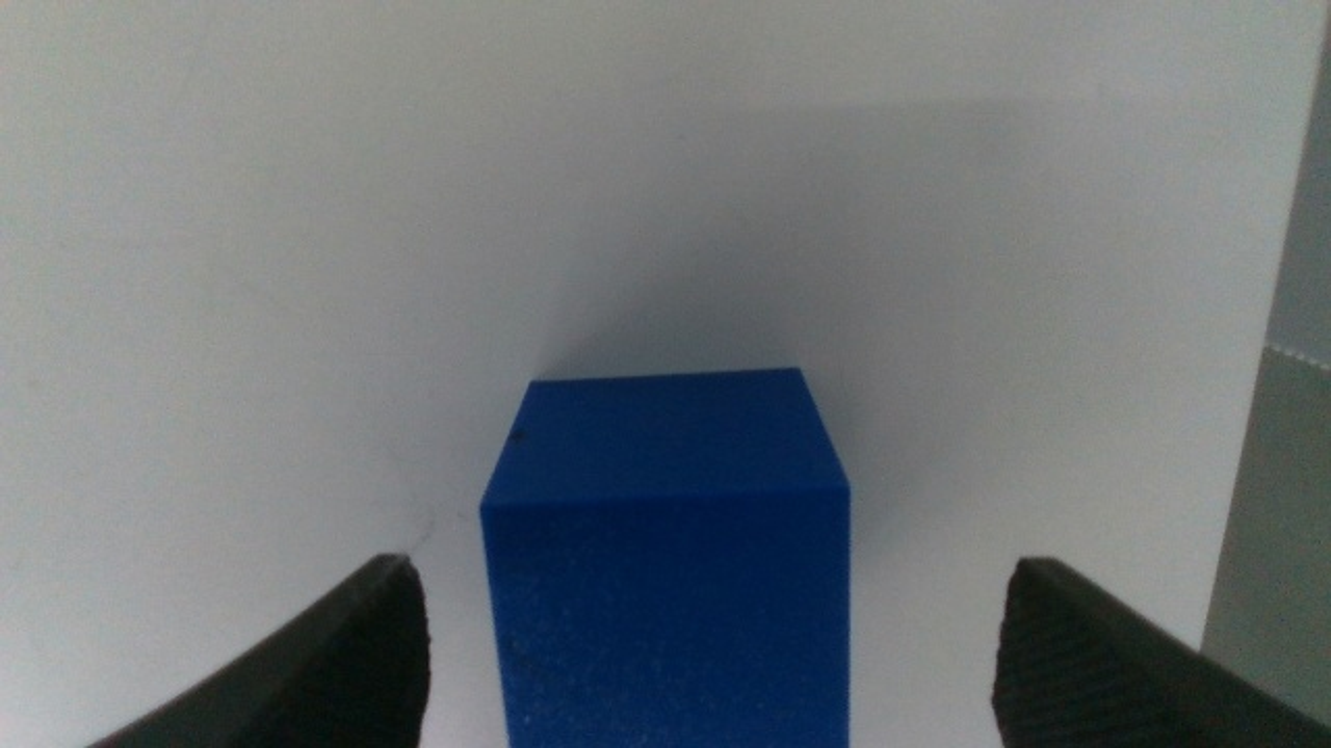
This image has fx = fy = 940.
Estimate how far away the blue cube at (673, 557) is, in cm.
13.8
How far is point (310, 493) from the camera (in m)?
0.188
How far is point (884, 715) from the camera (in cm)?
20.6
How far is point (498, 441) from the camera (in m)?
0.184
